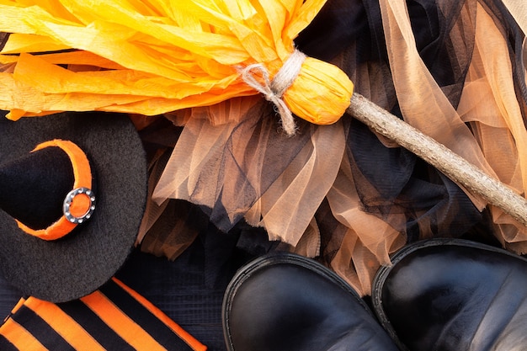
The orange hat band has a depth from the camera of 0.573 m.
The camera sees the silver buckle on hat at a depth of 0.571 m.
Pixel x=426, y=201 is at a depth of 0.608 m.
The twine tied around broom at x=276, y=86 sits 0.555 m from the camera.
